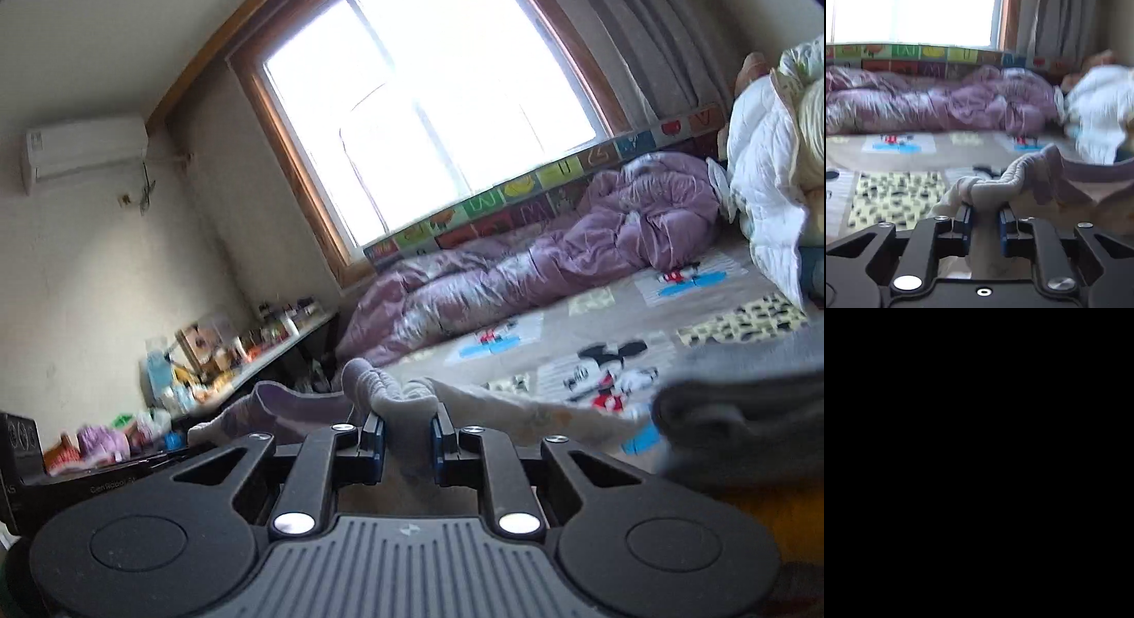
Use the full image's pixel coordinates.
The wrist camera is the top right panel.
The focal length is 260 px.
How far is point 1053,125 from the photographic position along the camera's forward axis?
1.367m

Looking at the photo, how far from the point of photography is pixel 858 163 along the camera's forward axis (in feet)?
2.778

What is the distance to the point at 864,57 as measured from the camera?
1.339 m

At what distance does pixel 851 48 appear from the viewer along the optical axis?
1.295 m

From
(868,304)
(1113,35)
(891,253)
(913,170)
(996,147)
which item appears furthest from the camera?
(1113,35)

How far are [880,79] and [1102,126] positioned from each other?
1.133 metres

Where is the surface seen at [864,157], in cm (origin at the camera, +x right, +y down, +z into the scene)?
(-42.7, 1.6, 89.5)

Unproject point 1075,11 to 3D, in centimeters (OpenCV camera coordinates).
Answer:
(65.3, -97.4, 150.9)

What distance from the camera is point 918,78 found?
1.450 m

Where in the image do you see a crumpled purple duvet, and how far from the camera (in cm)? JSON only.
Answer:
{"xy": [914, 107], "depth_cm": 122.4}

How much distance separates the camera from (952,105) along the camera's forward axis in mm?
1300

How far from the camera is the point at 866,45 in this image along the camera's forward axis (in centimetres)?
131.3

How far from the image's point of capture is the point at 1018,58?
157.1 centimetres

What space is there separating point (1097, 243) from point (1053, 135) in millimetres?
1288

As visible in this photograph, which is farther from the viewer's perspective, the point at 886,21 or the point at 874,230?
the point at 886,21

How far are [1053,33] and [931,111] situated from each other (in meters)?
0.995

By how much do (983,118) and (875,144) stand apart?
55.7 centimetres

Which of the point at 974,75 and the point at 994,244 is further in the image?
the point at 974,75
